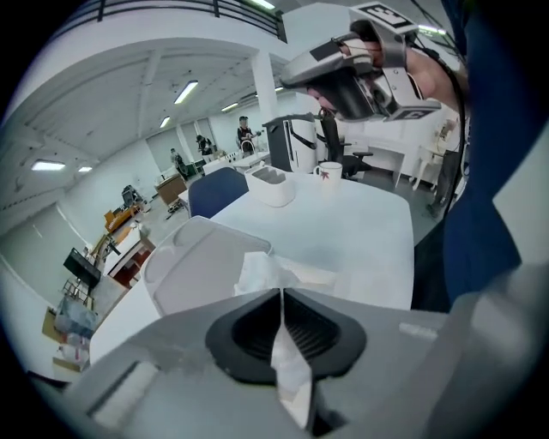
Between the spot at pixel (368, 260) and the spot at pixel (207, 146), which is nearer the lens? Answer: spot at pixel (368, 260)
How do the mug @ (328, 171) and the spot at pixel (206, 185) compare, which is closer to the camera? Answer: mug @ (328, 171)
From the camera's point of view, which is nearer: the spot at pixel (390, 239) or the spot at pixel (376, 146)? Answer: spot at pixel (390, 239)
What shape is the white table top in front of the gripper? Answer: The table top is roughly rectangular with rounded corners.
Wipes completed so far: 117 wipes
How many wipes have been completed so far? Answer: So far, 117 wipes have been completed.
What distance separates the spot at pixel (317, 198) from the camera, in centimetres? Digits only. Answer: 42.2
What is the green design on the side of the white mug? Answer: The design is red, not green
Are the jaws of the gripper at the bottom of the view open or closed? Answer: Closed, or nearly so
